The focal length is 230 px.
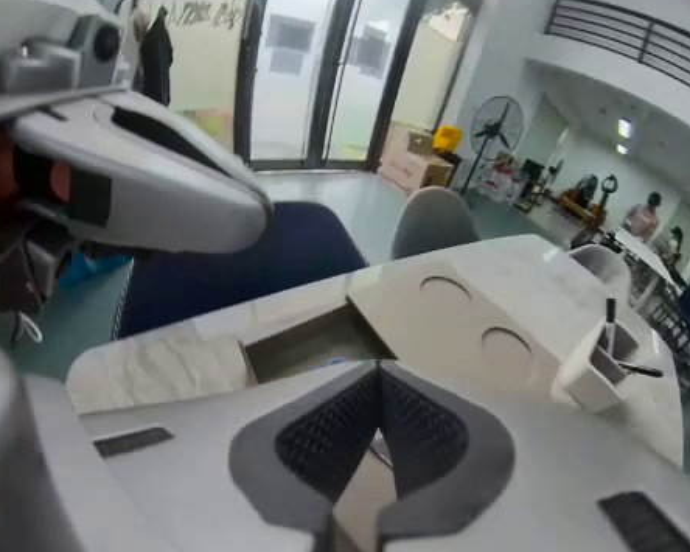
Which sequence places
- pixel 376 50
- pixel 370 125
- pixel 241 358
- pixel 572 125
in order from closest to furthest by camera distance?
pixel 241 358 → pixel 376 50 → pixel 370 125 → pixel 572 125

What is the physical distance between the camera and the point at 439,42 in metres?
1.819

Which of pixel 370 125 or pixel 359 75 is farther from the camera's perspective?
pixel 370 125

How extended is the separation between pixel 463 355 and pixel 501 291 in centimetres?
24.5

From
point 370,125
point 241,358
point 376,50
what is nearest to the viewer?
point 241,358

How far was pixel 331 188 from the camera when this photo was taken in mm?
2249

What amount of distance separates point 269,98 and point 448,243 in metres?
2.139

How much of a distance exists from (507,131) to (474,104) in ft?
2.419

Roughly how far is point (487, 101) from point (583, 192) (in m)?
4.603

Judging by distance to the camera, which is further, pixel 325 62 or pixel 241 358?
pixel 325 62

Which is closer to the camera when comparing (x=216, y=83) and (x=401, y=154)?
(x=216, y=83)

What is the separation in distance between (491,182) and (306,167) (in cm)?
284.4

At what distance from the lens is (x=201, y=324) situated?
0.267 m

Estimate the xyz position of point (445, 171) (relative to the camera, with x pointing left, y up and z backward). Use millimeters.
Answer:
(-1083, 1137, -2239)

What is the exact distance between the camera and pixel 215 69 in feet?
4.538

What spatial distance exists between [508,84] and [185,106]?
4057 mm

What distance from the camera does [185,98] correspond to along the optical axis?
1446 mm

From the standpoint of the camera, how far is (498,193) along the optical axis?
3036 millimetres

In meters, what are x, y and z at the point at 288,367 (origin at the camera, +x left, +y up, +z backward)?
(0.061, -0.097, -0.245)

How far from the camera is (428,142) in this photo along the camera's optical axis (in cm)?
230.3

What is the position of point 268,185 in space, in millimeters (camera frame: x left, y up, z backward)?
(750, 837, -2104)

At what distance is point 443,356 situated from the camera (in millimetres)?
226

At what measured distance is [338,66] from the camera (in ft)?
5.689
